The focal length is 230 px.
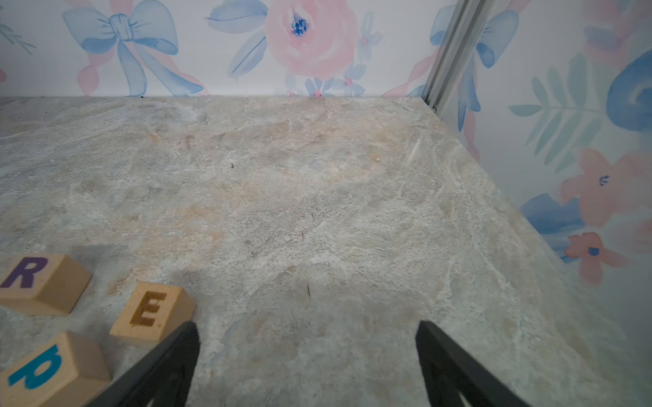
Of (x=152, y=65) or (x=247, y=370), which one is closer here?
(x=247, y=370)

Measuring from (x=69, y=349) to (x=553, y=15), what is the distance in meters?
0.499

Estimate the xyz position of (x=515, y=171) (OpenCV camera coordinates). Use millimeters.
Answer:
(271, -39, 307)

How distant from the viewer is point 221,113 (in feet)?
1.114

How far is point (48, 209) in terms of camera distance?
8.45 inches

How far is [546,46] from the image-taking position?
26.3 cm

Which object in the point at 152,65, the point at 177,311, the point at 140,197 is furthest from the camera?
the point at 152,65

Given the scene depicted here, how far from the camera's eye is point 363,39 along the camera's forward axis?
0.370 meters

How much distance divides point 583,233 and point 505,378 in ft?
0.646

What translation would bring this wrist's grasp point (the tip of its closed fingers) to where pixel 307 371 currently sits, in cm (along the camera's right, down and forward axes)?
(-0.5, 5.1, 5.2)

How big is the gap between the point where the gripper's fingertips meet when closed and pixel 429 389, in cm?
4.6

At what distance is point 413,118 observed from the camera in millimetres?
364

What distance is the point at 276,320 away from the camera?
0.165m

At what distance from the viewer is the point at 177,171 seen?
0.844ft

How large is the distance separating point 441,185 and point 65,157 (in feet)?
1.429

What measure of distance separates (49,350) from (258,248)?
128 millimetres

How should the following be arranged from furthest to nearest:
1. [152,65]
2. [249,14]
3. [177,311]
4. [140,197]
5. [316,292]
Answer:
[152,65]
[249,14]
[140,197]
[316,292]
[177,311]

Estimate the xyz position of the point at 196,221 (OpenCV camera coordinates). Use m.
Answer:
(-0.110, 0.016, 0.216)

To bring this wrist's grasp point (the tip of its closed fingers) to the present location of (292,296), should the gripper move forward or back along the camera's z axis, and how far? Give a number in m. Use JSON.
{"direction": "forward", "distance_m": 0.082}

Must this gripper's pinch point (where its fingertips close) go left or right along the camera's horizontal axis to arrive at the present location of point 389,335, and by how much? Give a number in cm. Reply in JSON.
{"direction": "right", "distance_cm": 5.3}

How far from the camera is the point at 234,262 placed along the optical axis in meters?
0.192

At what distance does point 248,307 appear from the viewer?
0.170 m

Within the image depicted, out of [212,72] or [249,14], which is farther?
[212,72]

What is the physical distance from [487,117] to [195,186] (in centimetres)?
41.3

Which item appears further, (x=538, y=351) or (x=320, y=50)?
(x=320, y=50)

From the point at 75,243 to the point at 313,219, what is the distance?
0.674ft

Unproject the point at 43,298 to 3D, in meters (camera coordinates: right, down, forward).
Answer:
(-0.171, 0.056, 0.144)
